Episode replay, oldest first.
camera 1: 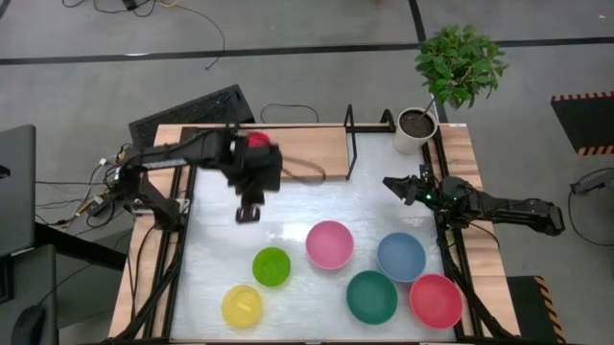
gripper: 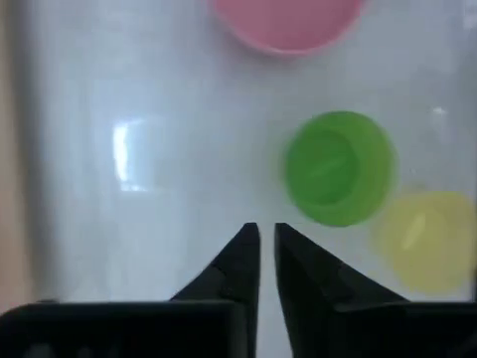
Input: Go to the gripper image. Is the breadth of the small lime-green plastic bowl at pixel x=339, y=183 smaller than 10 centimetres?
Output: Nope
